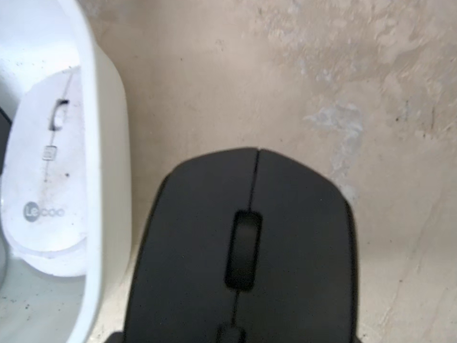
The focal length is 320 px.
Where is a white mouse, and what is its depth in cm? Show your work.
Position in the image: (42, 195)
Opposite edges: (40, 81), (46, 273)
Size in the image = √((46 − 40)² + (273 − 81)²) = 192 px
Actual size ≈ 9.4 cm
Depth = focal length × actual size ÷ size in the image = 320 × 9.4 ÷ 192 = 15.7 cm
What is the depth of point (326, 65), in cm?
18.2
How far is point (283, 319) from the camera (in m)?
0.083
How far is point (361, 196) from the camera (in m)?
0.178
